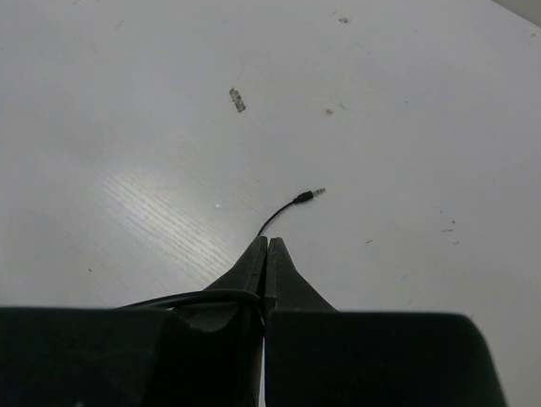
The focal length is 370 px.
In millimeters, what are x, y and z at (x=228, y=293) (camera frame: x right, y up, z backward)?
(-10, -21, -87)

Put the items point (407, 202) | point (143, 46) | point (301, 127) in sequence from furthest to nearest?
point (143, 46)
point (301, 127)
point (407, 202)

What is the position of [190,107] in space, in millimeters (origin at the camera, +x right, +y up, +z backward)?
(-87, 104, -404)

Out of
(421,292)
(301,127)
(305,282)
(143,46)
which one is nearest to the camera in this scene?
(305,282)

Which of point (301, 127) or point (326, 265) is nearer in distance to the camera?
point (326, 265)

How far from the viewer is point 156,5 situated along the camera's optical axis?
0.445 meters

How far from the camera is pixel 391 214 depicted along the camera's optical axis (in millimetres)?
370

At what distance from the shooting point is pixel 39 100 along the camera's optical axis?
40.5cm

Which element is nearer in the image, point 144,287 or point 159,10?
point 144,287

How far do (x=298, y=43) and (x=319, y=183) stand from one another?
17.6 centimetres

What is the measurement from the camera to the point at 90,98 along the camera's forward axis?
1.333ft

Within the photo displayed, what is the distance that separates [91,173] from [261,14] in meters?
0.269

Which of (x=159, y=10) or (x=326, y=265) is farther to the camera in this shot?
(x=159, y=10)

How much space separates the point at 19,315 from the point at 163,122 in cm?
38.8

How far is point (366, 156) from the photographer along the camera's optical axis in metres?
0.388

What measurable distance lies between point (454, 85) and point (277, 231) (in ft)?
0.883

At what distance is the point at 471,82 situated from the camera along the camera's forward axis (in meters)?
0.417

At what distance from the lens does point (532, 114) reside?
1.330ft

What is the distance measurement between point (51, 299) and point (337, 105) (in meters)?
0.345

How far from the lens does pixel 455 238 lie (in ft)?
1.190

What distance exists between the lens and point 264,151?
1.278ft

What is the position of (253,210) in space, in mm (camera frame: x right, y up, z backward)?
(-17, -7, -370)

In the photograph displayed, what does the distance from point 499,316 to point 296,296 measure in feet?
1.120
